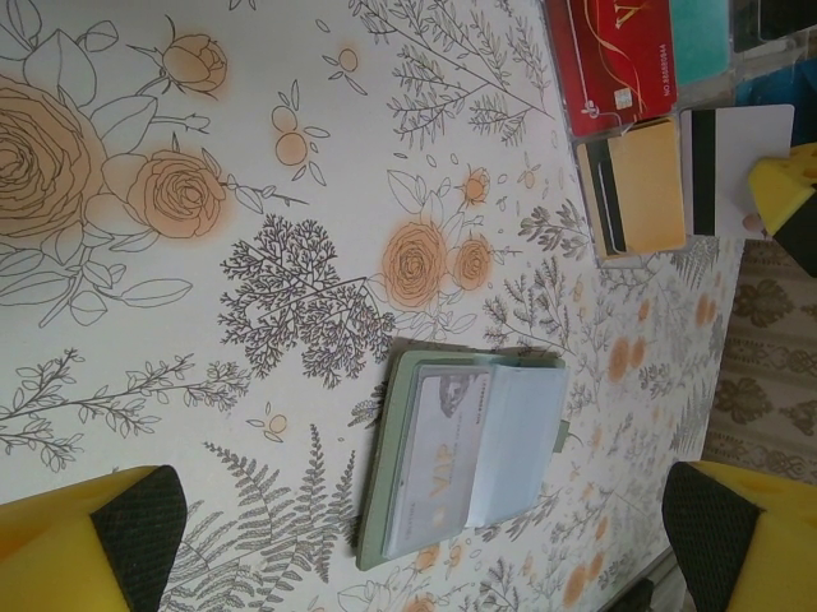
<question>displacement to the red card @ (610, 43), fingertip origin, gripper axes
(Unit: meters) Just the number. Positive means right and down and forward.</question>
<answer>+0.103, -0.083, +0.229</answer>
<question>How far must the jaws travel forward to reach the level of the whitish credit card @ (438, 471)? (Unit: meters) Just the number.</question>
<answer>0.119</answer>
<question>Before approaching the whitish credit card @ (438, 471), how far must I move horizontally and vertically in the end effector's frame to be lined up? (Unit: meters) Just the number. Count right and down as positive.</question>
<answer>+0.011, +0.112</answer>
